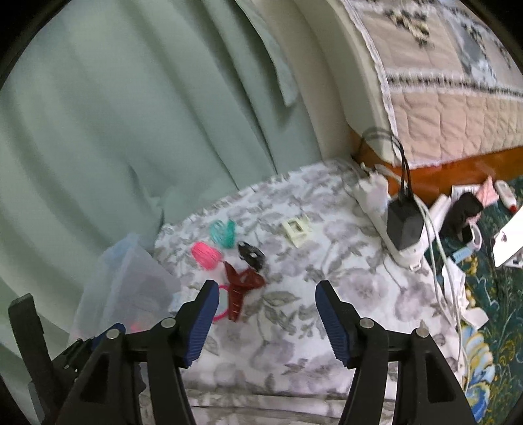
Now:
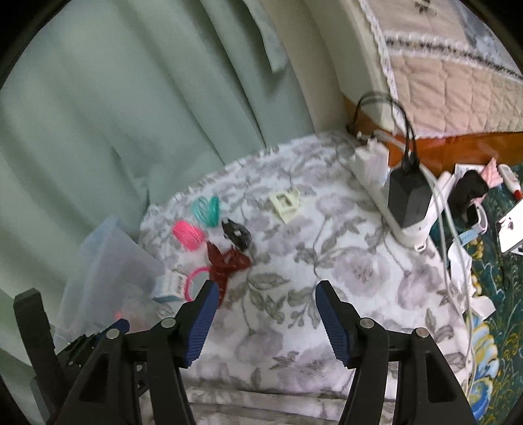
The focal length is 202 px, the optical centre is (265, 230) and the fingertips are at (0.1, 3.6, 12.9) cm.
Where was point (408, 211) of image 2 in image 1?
[403, 236]
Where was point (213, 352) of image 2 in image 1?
[229, 361]
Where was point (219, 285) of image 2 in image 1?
[234, 300]
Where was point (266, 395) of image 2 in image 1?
[279, 397]
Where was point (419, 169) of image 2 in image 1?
[414, 200]
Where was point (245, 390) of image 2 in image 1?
[260, 393]
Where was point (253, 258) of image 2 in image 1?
[267, 278]
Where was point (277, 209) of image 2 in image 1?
[288, 234]
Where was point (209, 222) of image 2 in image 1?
[225, 244]
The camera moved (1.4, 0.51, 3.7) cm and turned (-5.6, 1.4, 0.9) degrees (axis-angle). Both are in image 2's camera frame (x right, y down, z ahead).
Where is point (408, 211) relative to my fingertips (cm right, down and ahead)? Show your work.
Match in image 1: (403, 236)
Lens distortion: large, but it mostly cancels out here
Without the rotation = (403, 236) rotated by (5.6, -1.4, -0.9) degrees = (396, 214)
Disparity in x = 396 − 408 = -12 px
Pixels from centre = 396 − 265 = 131 px
Depth = (focal length × move right − pixels from centre × move ahead) ÷ disparity = (202 × 1.4 − 131 × 3.7) ÷ (-12) = (282.8 − 484.7) ÷ (-12) = -201.9 ÷ (-12) = 16.8 cm
Right of the camera ≈ 14.7 cm
Down from the camera ≈ -1.9 cm
Offset = (right, down, depth) − fingertips = (14.7, -1.9, 16.8) − (0.1, 3.6, 12.9) = (14.6, -5.5, 3.9) cm
If I closed now, would that point be between the fingertips? no
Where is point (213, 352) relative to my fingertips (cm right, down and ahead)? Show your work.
Match in image 1: (229, 361)
Lens distortion: too large to triangulate
Depth ≈ 23.5 cm
Right of the camera ≈ -7.1 cm
Down from the camera ≈ 17.0 cm
Offset = (right, down, depth) − fingertips = (-7.1, 17.0, 23.5) − (0.1, 3.6, 12.9) = (-7.2, 13.4, 10.6) cm
If I closed now, would that point be between the fingertips? no
